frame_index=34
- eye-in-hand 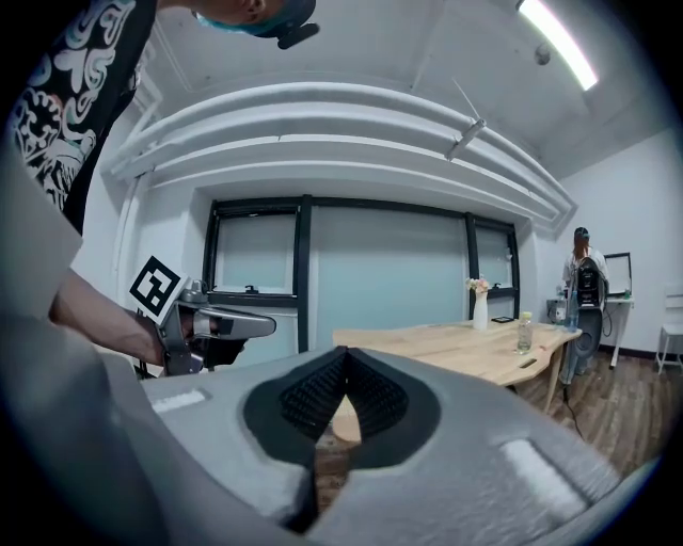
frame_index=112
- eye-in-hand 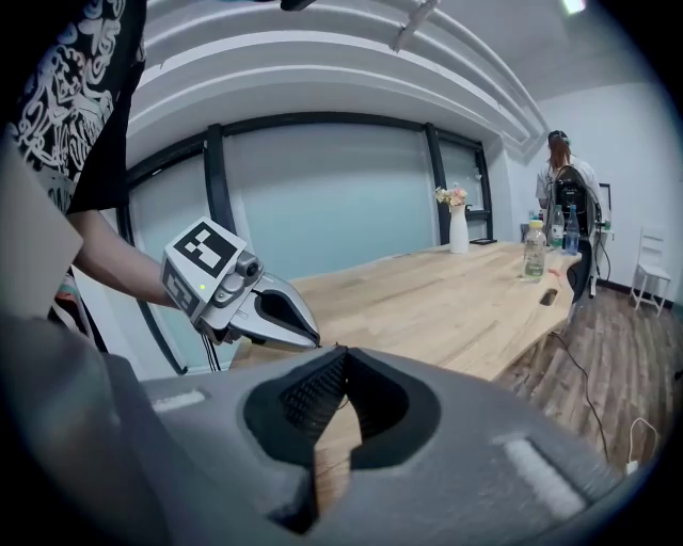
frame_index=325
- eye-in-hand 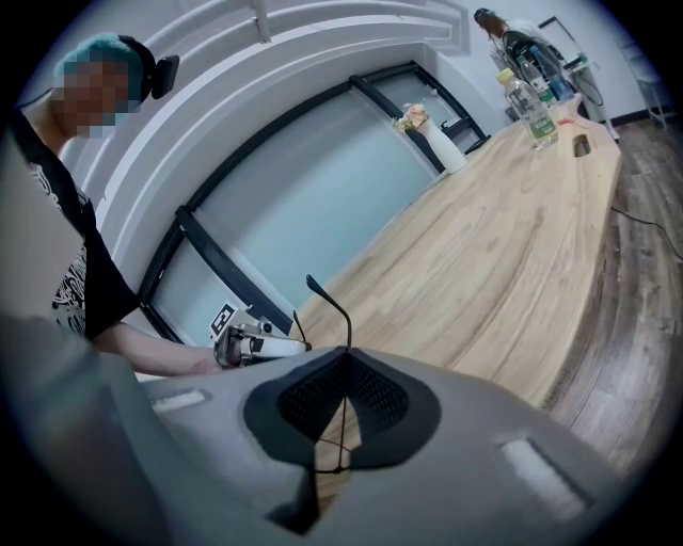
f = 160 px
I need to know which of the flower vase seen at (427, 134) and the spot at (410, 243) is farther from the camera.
flower vase seen at (427, 134)

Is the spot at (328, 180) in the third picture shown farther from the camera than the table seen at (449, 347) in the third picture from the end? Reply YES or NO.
YES

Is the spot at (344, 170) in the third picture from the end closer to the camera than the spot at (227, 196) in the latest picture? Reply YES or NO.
NO

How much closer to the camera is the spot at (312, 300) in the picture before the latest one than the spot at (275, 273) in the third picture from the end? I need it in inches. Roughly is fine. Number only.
34

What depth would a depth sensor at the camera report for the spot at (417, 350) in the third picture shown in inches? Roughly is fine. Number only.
5

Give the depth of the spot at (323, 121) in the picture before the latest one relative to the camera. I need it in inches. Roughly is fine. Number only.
36

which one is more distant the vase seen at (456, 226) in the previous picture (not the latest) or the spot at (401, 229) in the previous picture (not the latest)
spot at (401, 229) in the previous picture (not the latest)

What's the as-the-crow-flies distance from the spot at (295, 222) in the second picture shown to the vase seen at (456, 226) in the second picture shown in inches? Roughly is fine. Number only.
38

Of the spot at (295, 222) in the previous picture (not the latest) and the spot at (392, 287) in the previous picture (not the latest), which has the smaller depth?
spot at (392, 287) in the previous picture (not the latest)

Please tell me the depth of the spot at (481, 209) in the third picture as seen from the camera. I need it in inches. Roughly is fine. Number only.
9

